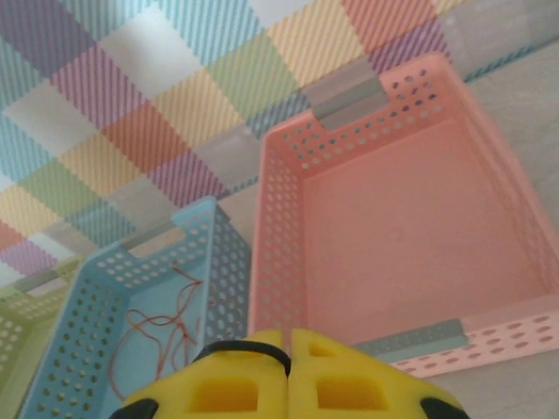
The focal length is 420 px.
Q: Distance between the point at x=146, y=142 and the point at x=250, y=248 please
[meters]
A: 0.215
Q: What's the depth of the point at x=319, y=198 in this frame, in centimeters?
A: 48.9
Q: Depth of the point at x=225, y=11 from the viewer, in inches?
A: 18.0
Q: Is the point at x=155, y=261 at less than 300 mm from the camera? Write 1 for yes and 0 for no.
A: 0
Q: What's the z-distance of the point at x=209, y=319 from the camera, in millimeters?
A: 351
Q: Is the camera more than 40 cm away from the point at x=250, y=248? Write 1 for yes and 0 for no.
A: 1
